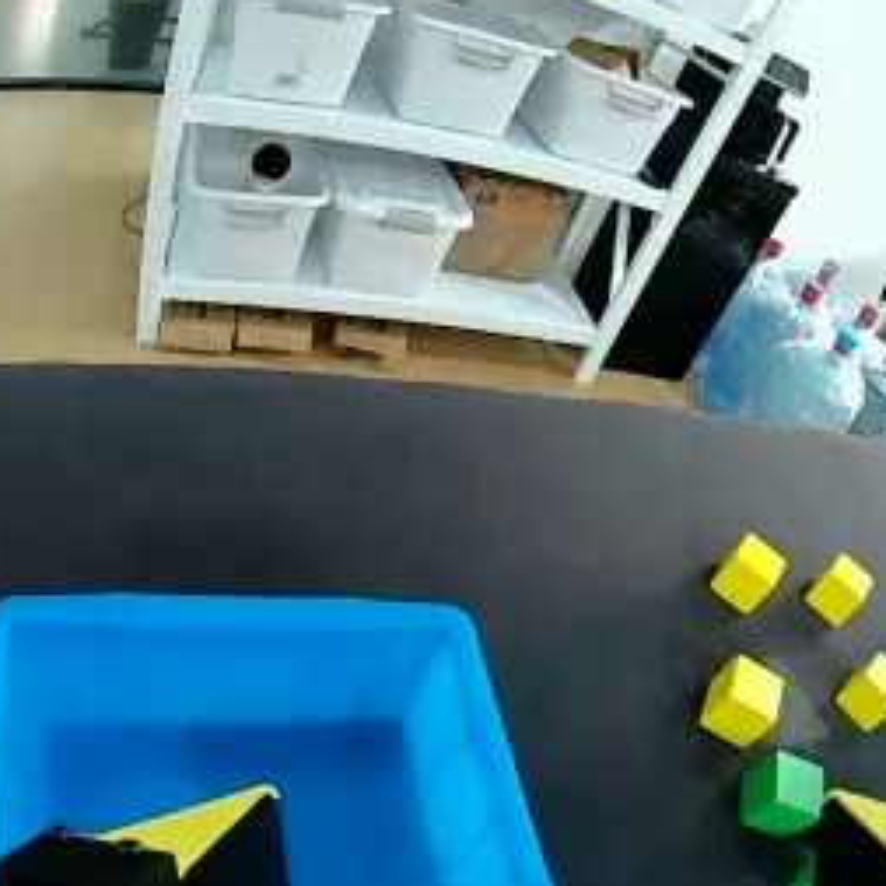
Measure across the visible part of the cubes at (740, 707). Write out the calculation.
True span ≈ 4.3 cm
Edge pixels: (724, 741), (762, 666)
Span in the image = √((762 − 724)² + (741 − 666)²) = 84 px
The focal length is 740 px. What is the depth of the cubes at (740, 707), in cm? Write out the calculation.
Distance = focal length × true span / span in the image = 740 × 4.3 / 84 = 37.9 cm
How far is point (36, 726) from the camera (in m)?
0.213
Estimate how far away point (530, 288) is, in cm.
181.4
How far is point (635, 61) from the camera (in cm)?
133.5
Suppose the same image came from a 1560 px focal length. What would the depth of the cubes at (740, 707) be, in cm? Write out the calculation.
Distance = focal length × true span / span in the image = 1560 × 4.3 / 84 = 79.9 cm
